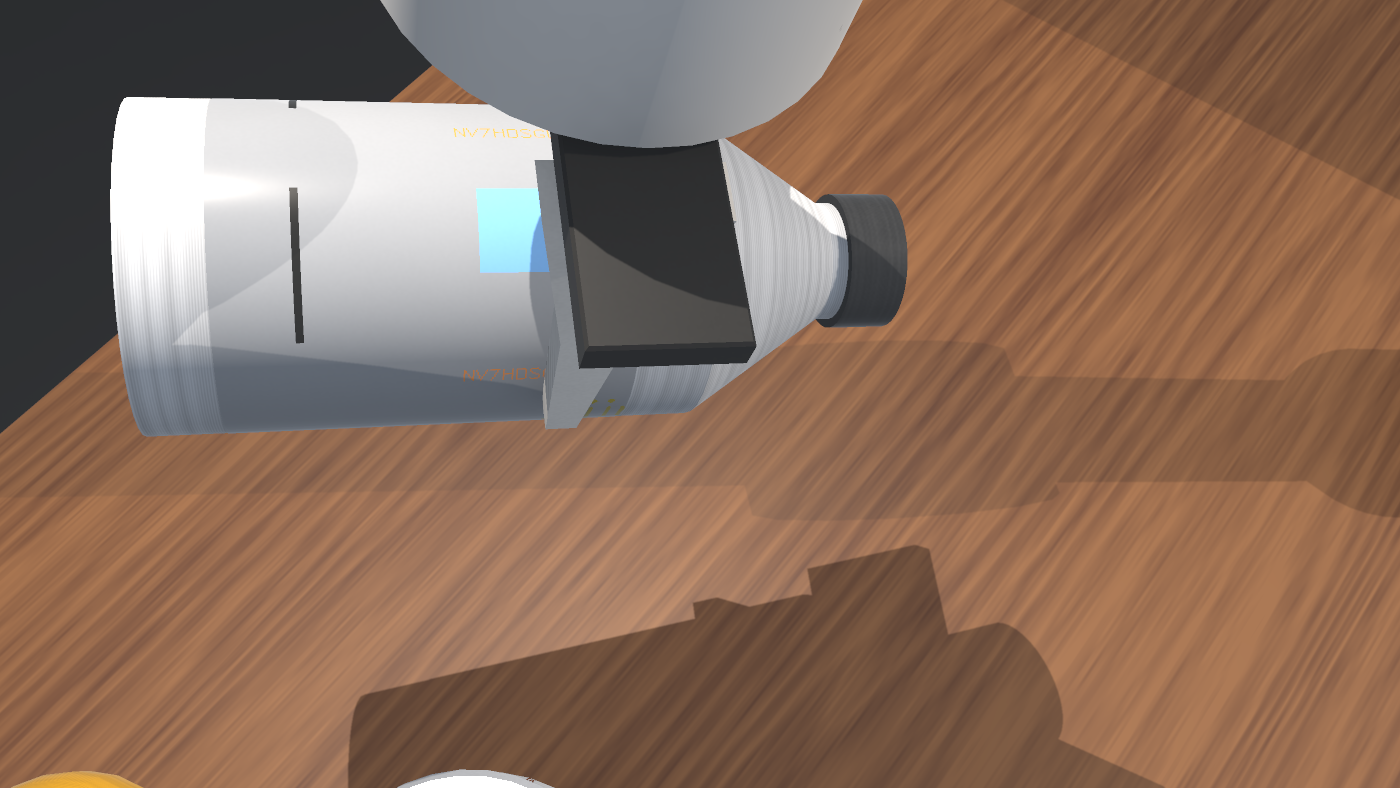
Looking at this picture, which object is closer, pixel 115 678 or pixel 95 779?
pixel 95 779

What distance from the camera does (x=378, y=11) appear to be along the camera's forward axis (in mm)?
1488

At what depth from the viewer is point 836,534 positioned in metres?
0.473

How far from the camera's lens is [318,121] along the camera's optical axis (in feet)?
0.785

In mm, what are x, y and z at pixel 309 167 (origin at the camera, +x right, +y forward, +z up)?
(-70, 231, 41)

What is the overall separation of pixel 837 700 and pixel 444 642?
14.0cm

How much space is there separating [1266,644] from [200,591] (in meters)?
0.382

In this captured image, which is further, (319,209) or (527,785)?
(527,785)

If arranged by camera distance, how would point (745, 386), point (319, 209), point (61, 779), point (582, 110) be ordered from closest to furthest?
point (582, 110) < point (319, 209) < point (61, 779) < point (745, 386)

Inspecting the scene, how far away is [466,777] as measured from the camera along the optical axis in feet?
1.043

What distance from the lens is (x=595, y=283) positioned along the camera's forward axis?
0.167m

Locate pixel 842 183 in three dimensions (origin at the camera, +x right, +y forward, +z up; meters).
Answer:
(0.061, 0.552, 0.091)

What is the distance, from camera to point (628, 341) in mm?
165

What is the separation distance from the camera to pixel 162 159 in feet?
0.739

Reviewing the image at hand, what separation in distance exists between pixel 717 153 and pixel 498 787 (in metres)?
0.196

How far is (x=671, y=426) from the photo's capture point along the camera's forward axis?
19.57 inches

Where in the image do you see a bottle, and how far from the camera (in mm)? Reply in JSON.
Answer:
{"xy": [408, 267], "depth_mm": 233}

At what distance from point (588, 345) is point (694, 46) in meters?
0.039
